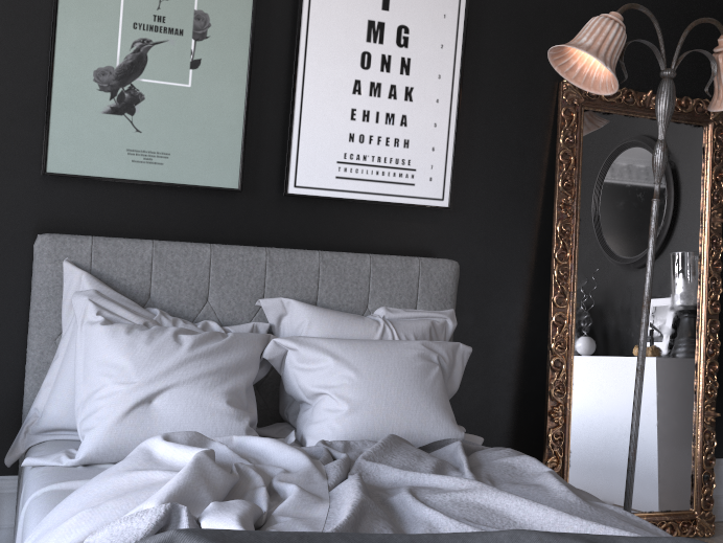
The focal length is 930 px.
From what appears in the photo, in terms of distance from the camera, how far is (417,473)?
2767 millimetres

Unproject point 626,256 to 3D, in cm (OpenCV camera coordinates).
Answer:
(129, -7, 450)

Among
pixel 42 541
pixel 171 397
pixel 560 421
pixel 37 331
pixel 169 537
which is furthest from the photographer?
pixel 560 421

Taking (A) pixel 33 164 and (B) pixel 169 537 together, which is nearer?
(B) pixel 169 537

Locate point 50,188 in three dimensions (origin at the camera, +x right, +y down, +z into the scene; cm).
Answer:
(-123, -33, 367)

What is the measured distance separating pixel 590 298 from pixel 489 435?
0.82m

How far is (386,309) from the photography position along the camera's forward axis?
3.99 meters

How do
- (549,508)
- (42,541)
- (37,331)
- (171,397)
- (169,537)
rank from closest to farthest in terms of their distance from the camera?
(169,537)
(42,541)
(549,508)
(171,397)
(37,331)

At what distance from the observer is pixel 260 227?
3968 millimetres

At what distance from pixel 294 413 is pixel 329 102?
1.33 m

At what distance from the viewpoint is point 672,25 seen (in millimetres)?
4587

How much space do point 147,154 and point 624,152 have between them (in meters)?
2.28

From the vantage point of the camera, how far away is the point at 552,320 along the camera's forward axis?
4.35m

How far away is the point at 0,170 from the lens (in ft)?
11.8

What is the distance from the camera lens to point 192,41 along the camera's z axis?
3.75 metres

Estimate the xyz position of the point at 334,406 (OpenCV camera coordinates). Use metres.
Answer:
(-0.10, 0.49, 3.36)

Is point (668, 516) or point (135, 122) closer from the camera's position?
point (135, 122)

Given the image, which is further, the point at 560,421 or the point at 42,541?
the point at 560,421

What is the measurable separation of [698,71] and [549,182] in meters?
1.04

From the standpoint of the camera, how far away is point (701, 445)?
4.63 m

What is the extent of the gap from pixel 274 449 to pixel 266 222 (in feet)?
4.61

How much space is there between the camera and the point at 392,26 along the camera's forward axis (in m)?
4.03

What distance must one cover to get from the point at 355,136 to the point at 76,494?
2.07 m
